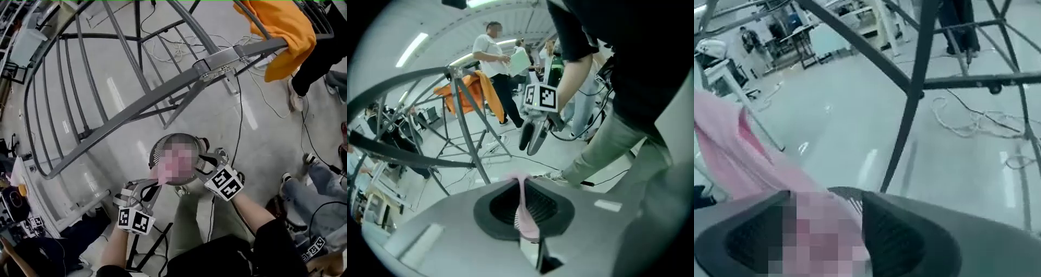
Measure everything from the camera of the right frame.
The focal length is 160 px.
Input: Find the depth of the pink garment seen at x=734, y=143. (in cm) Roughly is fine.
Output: roughly 12 cm
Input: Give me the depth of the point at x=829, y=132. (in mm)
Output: roughly 1169 mm
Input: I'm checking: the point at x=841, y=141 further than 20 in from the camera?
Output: yep
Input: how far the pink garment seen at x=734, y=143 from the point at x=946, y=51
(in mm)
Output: roughly 1907 mm
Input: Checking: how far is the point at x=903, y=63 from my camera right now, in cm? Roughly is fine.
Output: roughly 164 cm
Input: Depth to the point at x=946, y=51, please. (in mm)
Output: roughly 1531 mm
